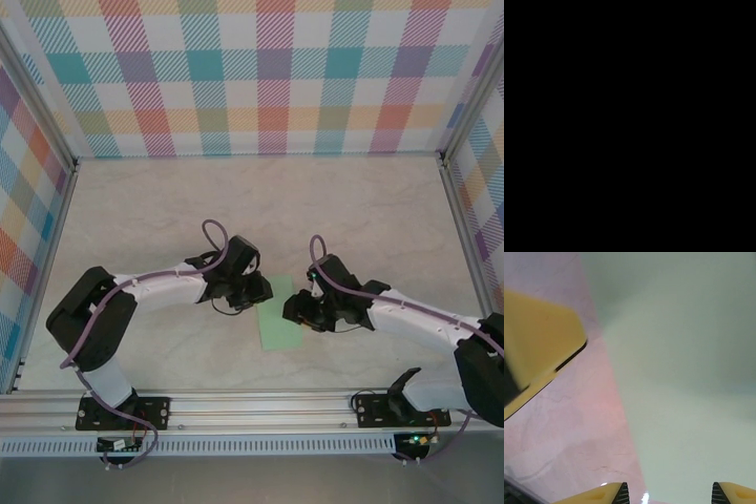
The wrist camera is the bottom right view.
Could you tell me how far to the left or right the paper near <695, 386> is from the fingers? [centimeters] Right 1.4 centimetres
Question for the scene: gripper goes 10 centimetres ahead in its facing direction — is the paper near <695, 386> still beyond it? Nope
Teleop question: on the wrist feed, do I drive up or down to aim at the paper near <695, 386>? Up
